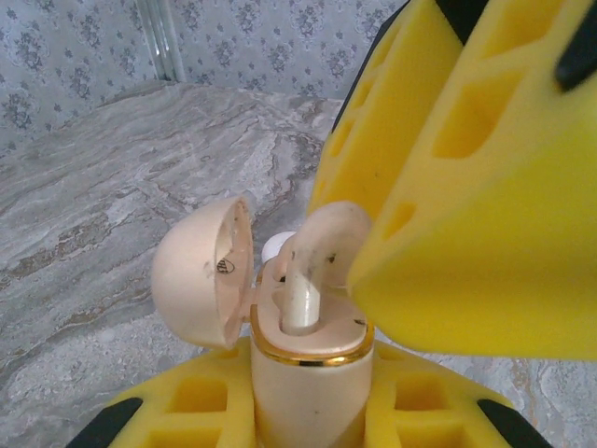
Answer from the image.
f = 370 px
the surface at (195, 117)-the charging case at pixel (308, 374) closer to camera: The charging case at pixel (308, 374)
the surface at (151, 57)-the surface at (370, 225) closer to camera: The surface at (370, 225)
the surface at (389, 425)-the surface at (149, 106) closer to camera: The surface at (389, 425)
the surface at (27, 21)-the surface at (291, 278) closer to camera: The surface at (291, 278)
